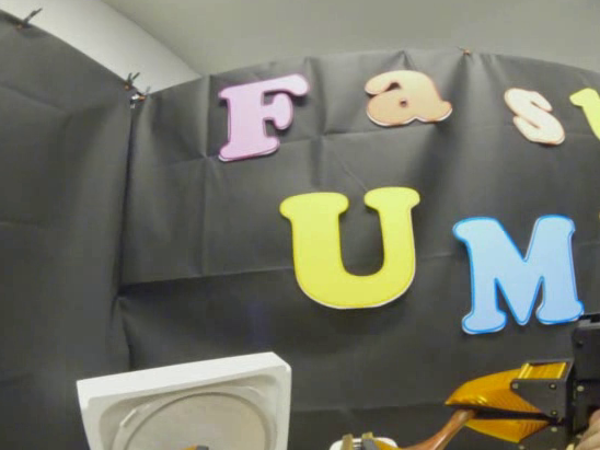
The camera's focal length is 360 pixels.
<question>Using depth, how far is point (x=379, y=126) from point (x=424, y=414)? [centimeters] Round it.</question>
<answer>89 cm</answer>
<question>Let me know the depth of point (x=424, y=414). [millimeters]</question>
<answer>709 mm</answer>
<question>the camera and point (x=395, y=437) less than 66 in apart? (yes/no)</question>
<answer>Yes</answer>
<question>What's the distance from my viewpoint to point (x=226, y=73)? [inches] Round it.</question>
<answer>46 in</answer>
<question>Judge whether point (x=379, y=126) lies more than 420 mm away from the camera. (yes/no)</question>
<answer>Yes</answer>
